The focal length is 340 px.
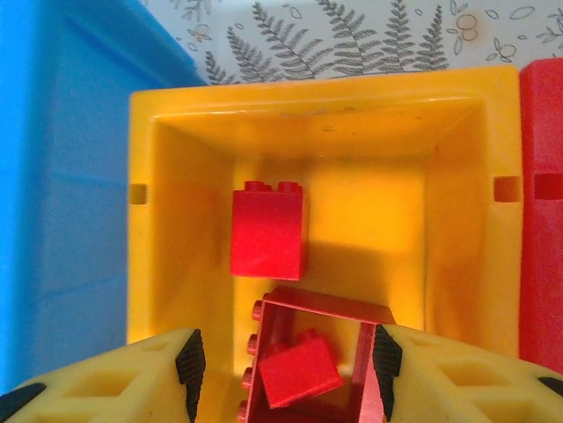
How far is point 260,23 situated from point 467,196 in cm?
14.6

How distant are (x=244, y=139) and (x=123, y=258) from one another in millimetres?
64

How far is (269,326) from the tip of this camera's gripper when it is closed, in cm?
6.9

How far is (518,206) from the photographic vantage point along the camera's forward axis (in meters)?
0.092

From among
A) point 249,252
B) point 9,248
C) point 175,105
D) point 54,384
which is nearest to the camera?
point 54,384

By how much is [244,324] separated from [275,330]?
24 millimetres

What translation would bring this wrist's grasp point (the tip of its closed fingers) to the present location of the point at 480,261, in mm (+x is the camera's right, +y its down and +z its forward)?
(55, -21, 3)

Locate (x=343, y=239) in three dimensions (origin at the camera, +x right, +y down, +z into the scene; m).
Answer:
(0.030, 0.014, 0.175)

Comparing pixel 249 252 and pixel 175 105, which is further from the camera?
pixel 249 252

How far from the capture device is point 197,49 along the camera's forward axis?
0.196m

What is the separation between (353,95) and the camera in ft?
0.331

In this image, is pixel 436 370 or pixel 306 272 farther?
pixel 306 272

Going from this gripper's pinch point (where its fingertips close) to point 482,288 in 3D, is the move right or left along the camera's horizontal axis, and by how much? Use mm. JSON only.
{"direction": "right", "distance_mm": 54}

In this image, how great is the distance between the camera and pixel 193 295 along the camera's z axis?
14.2 cm

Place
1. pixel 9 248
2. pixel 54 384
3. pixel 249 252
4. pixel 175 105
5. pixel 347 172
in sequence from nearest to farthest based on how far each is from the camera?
1. pixel 54 384
2. pixel 9 248
3. pixel 175 105
4. pixel 249 252
5. pixel 347 172

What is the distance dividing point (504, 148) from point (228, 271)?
0.132 m

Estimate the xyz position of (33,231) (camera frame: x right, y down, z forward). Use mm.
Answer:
(-64, 5, 87)

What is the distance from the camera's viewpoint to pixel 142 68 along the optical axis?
12.8 centimetres

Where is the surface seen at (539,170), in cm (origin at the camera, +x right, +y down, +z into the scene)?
(6.8, -1.1, 9.0)

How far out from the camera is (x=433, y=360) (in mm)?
69

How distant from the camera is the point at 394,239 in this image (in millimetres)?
170

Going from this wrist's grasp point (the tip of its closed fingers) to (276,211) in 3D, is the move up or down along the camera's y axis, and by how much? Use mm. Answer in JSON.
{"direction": "up", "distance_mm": 35}

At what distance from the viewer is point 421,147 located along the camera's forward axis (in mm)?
148

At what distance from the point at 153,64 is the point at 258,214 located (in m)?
0.073

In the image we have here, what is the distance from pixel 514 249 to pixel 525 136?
31mm

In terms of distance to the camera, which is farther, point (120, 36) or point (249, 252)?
point (249, 252)

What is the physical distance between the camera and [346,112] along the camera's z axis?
0.342 feet
